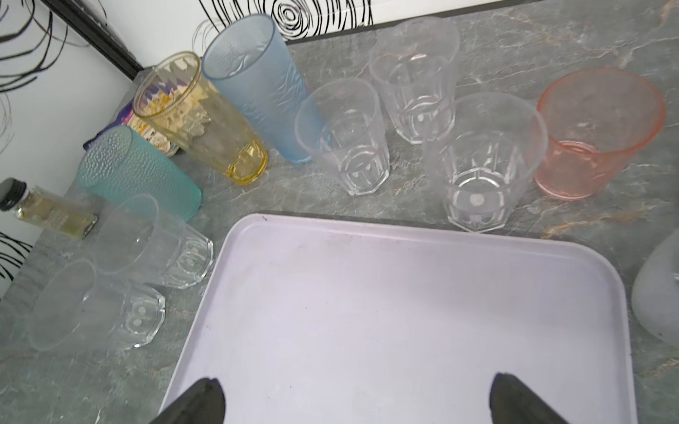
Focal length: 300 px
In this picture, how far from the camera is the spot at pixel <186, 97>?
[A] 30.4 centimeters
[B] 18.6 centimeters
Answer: A
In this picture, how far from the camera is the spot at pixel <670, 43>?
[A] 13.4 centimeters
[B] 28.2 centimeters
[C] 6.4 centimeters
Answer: B
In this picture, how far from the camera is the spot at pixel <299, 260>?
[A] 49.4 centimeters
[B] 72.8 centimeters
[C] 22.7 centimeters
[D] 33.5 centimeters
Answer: D
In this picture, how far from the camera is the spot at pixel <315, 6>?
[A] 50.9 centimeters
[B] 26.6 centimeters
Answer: A
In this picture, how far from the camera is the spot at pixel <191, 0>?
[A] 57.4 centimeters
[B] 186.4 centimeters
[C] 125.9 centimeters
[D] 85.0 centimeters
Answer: A
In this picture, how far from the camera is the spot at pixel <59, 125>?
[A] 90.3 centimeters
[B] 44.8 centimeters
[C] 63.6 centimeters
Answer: C
